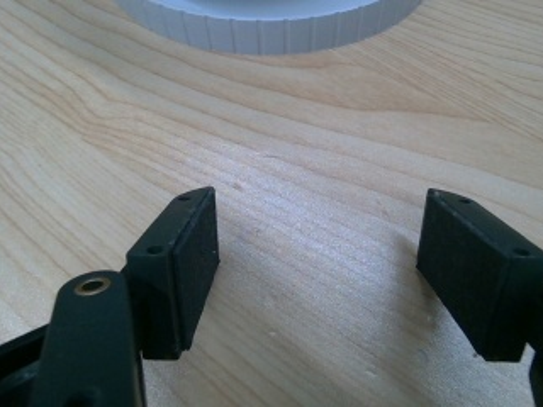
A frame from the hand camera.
### How far does the spot at pixel (163, 255) lie from the point of view of this shot? Reply in plain English.
Looks like 2.6 inches.

### Looking from the camera, how much further away is the spot at pixel (27, 126) than the spot at pixel (397, 282)? Reply in plain English.
About 1.3 inches further away.

### I want to know how far the spot at pixel (83, 75) is from the camera. Reply in plain English.
Roughly 5.7 inches from the viewpoint.

### How far off is the spot at pixel (331, 46) from whoever took this picture? Reply in plain English.
The camera is 5.8 inches from the spot at pixel (331, 46).

### Estimate the distance between the camera and the spot at pixel (531, 33). Reply in plain English.
Its depth is about 6.0 inches.

### What's the distance from my viewpoint to the spot at pixel (216, 133)? Reply in plain English.
Looks like 5.1 inches.

